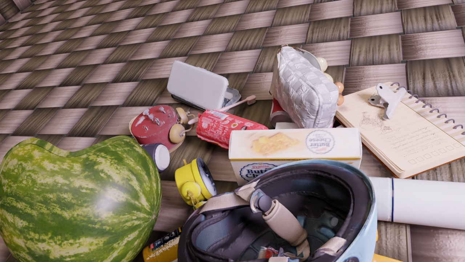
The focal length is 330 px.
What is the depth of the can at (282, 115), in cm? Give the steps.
Opposite edges: (273, 98), (293, 122)
Physical span across the line of sight ≈ 6.9 cm
Span in the image = √((293 - 273)² + (122 - 98)²) = 31 px
Depth = focal length × physical span / span in the image = 330 × 6.9 / 31 = 73.5 cm
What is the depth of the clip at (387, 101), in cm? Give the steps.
Opposite edges: (404, 87), (384, 119)
Physical span across the line of sight ≈ 7.2 cm
Span in the image = √((404 - 384)² + (119 - 87)²) = 38 px
Depth = focal length × physical span / span in the image = 330 × 7.2 / 38 = 62.5 cm
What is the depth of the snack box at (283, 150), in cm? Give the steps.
Opposite edges: (228, 157), (362, 153)
Physical span across the line of sight ≈ 22.8 cm
Span in the image = √((362 - 228)² + (157 - 153)²) = 134 px
Depth = focal length × physical span / span in the image = 330 × 22.8 / 134 = 56.1 cm
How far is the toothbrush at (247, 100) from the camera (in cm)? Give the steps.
Opposite edges: (188, 124), (256, 97)
Physical span across the line of sight ≈ 17.2 cm
Span in the image = √((256 - 188)² + (124 - 97)²) = 73 px
Depth = focal length × physical span / span in the image = 330 × 17.2 / 73 = 77.8 cm
